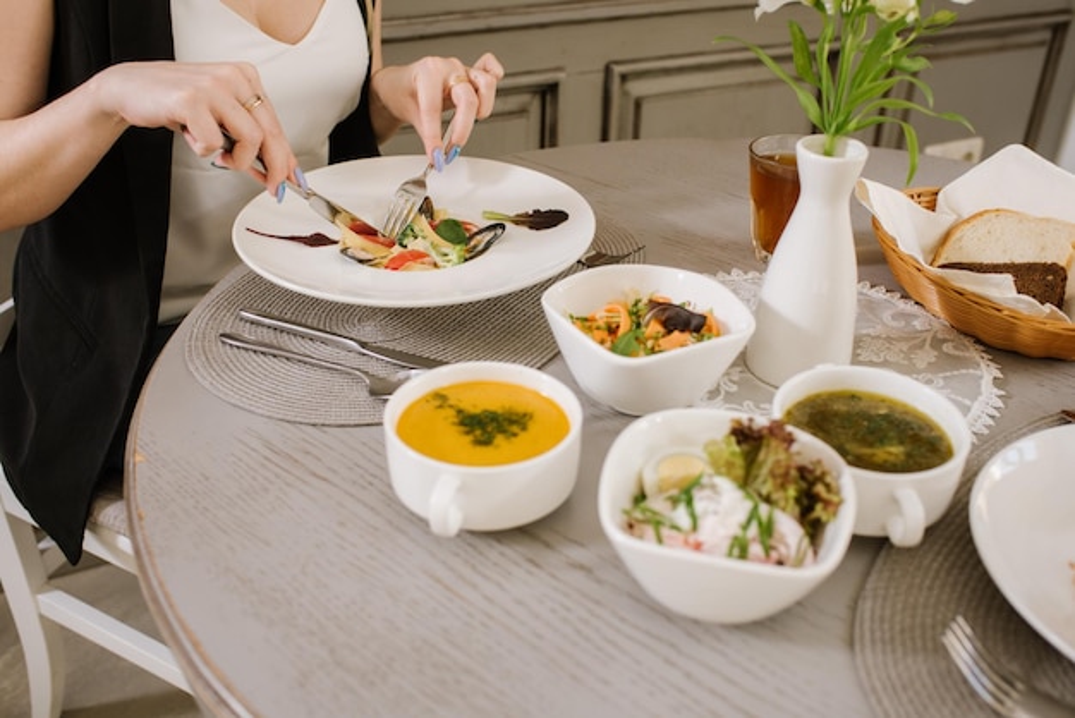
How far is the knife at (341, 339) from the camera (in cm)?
98.3
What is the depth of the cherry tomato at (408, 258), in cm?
106.9
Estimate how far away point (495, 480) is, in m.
0.698
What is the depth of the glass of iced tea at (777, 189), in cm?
115.9
